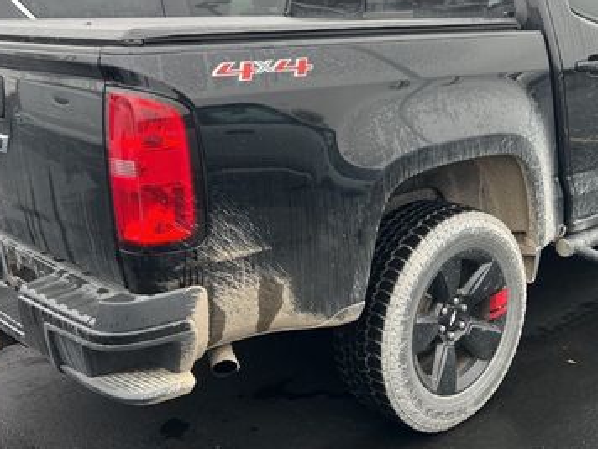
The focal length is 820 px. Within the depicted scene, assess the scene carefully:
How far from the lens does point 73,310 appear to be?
2.51 meters

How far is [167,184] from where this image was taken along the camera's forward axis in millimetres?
2341

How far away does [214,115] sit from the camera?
2354mm

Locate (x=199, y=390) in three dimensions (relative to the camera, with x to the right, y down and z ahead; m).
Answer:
(-0.42, 0.71, 3.68)

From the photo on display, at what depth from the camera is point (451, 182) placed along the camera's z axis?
133 inches

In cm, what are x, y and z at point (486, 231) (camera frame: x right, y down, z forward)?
(71, 3, 310)

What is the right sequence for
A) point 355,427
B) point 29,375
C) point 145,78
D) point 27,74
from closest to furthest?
point 145,78 < point 27,74 < point 355,427 < point 29,375

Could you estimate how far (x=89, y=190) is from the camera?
8.19 ft

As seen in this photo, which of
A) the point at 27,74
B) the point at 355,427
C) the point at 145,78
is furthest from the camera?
the point at 355,427

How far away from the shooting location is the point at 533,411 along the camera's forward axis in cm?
328

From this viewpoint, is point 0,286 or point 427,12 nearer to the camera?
point 0,286

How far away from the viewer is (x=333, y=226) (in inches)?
104

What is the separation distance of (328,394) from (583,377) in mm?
1098

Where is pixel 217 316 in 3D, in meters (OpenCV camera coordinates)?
(-0.24, 0.27, 2.54)

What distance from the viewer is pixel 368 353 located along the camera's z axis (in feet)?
9.64

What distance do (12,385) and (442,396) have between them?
1.90 metres

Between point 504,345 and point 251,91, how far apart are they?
1.59 m

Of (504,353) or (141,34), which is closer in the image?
(141,34)

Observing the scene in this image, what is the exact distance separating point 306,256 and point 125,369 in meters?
0.63

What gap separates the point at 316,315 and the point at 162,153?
2.50ft

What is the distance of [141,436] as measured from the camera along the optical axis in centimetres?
333

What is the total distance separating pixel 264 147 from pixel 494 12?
1543mm
